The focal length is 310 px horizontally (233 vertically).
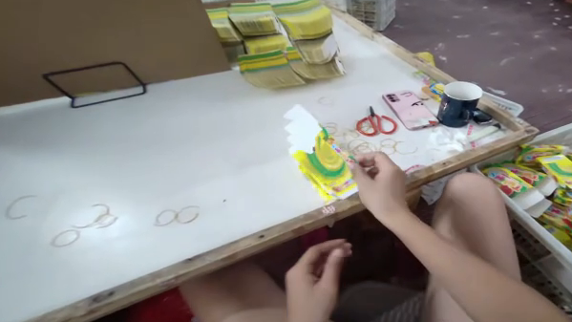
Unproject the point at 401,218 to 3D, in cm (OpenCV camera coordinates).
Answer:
(13.2, 9.1, 34.2)

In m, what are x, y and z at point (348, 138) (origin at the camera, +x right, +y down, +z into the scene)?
(0.120, -0.058, 0.600)

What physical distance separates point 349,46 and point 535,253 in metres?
0.816

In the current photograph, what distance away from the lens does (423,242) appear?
1.073ft

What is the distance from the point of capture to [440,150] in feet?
1.687

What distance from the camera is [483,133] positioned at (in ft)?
1.735

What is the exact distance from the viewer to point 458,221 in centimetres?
41.8

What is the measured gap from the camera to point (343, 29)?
0.927m

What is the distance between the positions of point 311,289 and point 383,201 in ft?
0.509

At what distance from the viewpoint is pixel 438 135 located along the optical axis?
1.751ft

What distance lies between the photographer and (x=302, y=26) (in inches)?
23.42

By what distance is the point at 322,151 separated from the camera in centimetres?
45.0

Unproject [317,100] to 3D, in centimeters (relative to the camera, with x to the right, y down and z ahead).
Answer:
(7.0, -18.5, 70.9)

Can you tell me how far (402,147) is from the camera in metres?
0.550

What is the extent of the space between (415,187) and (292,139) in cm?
22.7

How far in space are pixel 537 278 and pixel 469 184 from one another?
34.0 centimetres

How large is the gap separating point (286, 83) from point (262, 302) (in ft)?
1.808
